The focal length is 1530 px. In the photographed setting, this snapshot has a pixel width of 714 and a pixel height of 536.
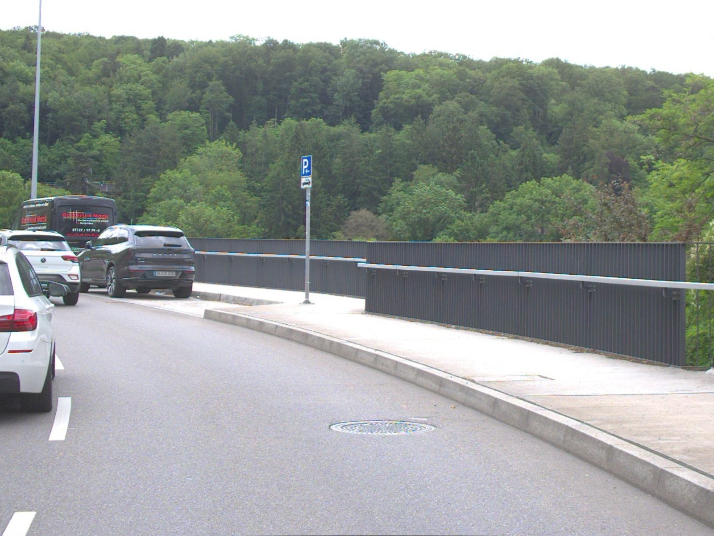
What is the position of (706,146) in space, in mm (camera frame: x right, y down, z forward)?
(5835, -2012, 25494)

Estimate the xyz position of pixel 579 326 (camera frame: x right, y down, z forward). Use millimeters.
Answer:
(2790, 727, 19113)

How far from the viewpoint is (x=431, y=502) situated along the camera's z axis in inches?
352

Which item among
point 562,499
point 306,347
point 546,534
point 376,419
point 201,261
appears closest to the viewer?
point 546,534

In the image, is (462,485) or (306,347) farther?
(306,347)

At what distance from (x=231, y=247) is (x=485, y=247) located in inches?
856

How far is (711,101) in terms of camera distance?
87.0ft

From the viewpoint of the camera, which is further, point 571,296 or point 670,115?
point 670,115

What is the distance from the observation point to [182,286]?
3709cm

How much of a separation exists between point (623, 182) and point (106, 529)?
62.4ft

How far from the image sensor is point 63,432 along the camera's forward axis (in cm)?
1210

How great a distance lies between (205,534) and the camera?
808cm

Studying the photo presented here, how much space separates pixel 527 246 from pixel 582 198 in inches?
190

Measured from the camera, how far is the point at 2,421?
12.8m

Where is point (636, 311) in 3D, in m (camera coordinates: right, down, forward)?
(3.18, 0.49, 17.35)

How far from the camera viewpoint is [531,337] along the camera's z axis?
817 inches

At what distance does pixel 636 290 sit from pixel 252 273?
25865 millimetres

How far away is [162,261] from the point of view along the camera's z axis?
1420 inches

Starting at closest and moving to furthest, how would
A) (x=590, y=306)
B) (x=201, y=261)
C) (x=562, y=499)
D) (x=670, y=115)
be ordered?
1. (x=562, y=499)
2. (x=590, y=306)
3. (x=670, y=115)
4. (x=201, y=261)

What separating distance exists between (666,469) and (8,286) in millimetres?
5406

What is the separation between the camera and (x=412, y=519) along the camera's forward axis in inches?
335

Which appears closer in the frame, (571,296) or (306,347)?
(571,296)

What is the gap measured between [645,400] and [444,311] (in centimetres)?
1172
